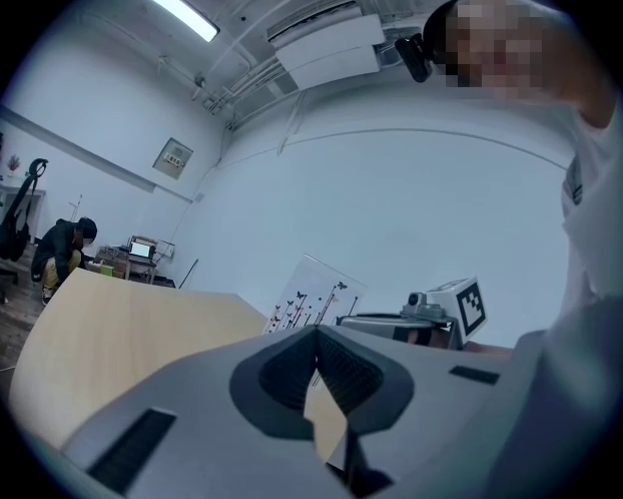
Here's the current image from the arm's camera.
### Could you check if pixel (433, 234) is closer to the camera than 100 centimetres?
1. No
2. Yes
2. Yes

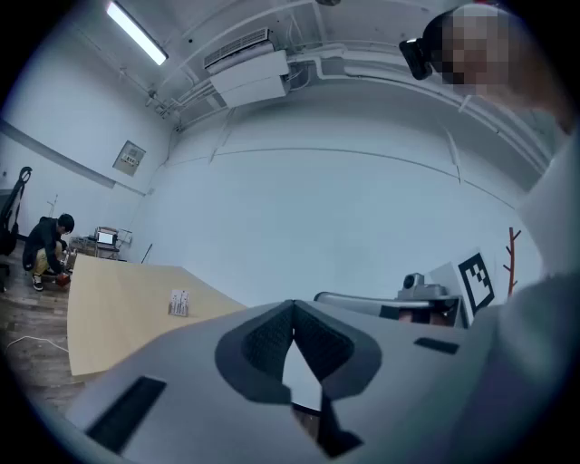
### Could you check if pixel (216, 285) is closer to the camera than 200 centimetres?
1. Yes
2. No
1. Yes

